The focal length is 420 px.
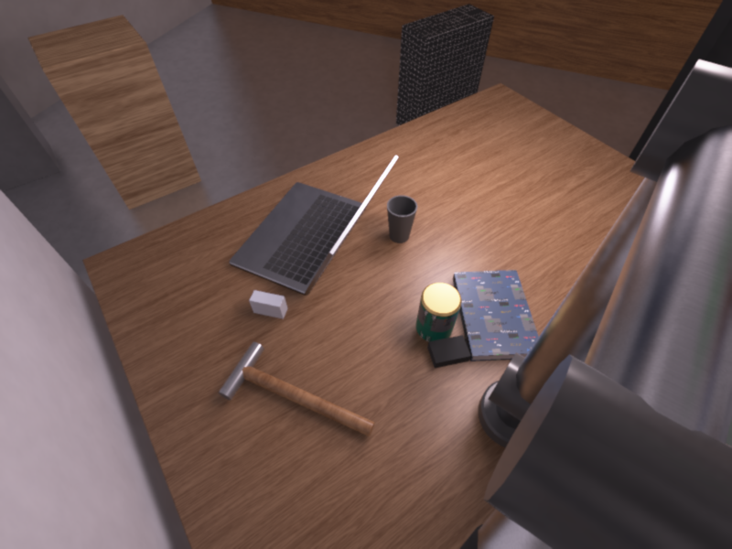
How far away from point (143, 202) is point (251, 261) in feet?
5.751

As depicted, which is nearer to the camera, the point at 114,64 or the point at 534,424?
the point at 534,424

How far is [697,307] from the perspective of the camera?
213 millimetres

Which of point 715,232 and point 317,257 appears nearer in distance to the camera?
point 715,232

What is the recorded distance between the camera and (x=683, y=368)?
7.79 inches

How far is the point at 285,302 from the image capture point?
85.7cm

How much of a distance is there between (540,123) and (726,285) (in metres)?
1.215

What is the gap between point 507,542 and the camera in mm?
204

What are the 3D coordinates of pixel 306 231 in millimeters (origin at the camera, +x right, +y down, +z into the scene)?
(-140, -101, 997)

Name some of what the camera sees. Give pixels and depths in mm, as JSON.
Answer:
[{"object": "can", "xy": [437, 311], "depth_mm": 749}, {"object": "box", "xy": [268, 304], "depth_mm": 834}, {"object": "laptop", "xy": [301, 236], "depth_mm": 988}, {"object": "block", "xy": [448, 351], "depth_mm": 796}]

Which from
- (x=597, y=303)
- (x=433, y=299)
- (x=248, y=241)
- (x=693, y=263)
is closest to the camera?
(x=693, y=263)

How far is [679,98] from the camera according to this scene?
29.3 cm

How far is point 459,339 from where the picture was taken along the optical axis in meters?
0.813

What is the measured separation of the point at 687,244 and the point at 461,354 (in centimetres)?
58.1

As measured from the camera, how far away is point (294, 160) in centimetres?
259.1

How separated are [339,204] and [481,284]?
404 mm

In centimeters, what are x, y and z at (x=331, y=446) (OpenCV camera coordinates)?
(-5.8, 29.2, 71.5)

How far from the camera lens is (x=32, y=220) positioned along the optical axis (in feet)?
7.477
